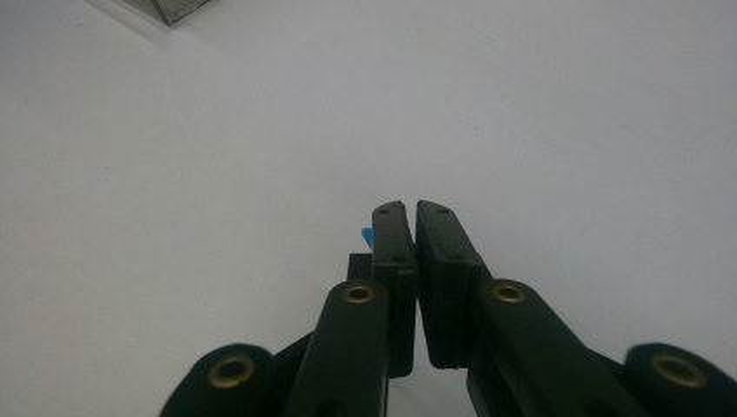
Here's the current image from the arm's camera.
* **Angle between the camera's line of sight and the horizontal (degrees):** 59 degrees
